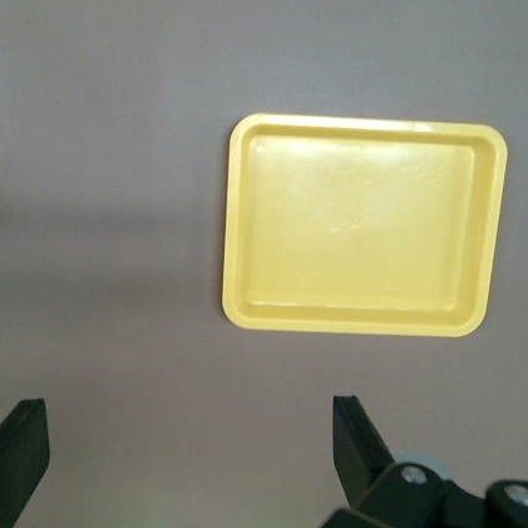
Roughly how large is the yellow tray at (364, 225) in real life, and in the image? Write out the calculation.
Real size ≈ 33.3 cm
Opposite edges: (226, 220), (496, 233)
Size in the image = √((496 − 226)² + (233 − 220)²) = 270 px
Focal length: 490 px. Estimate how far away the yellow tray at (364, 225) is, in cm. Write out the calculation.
Depth = focal length × real size / size in the image = 490 × 33.3 / 270 = 60.4 cm
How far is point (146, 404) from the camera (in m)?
0.647
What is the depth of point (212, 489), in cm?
66.7
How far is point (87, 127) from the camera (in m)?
0.590
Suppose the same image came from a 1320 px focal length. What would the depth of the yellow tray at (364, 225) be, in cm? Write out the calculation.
Depth = focal length × real size / size in the image = 1320 × 33.3 / 270 = 162.8 cm
